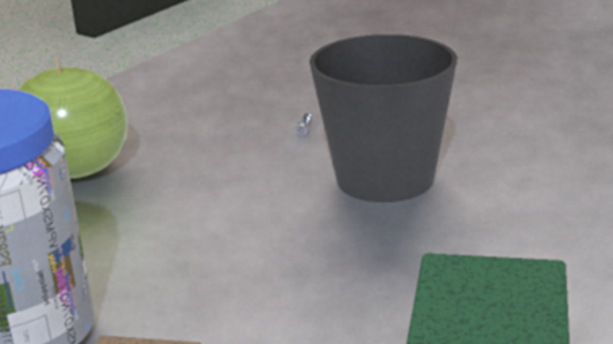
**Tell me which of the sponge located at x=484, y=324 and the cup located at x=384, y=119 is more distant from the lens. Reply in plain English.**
The cup is further away.

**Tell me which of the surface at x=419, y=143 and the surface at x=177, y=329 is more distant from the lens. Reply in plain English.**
The surface at x=419, y=143 is further away.

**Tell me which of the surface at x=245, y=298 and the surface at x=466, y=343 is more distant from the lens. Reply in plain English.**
The surface at x=245, y=298 is further away.

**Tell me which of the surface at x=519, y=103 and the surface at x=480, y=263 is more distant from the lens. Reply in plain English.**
The surface at x=519, y=103 is further away.

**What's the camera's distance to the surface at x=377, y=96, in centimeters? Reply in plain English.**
Roughly 59.6 centimetres.

